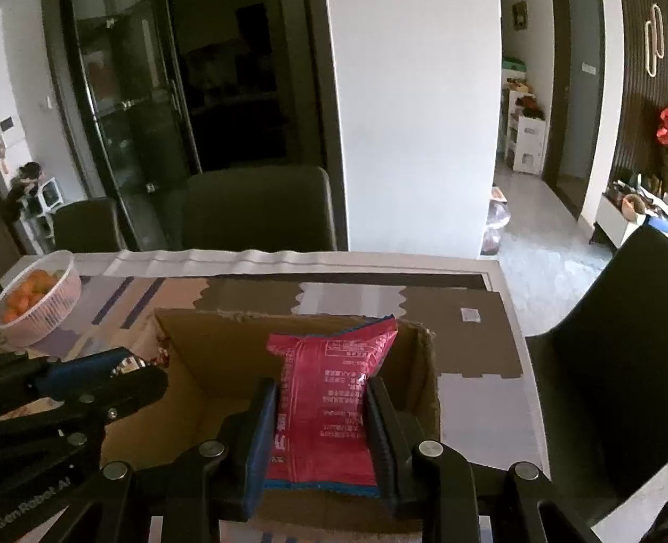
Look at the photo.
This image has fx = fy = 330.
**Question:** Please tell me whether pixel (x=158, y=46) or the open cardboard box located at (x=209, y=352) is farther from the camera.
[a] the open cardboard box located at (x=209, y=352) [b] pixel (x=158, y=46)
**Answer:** [b] pixel (x=158, y=46)

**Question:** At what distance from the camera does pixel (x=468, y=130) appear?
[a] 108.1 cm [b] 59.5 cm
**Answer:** [a] 108.1 cm

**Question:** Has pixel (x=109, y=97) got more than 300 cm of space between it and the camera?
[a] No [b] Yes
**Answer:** [a] No

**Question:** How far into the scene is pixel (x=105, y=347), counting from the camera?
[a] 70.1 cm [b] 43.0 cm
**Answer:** [b] 43.0 cm

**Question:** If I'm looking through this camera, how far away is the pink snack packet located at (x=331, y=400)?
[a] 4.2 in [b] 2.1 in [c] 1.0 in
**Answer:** [a] 4.2 in

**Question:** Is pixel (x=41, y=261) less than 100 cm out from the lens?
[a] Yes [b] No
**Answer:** [a] Yes

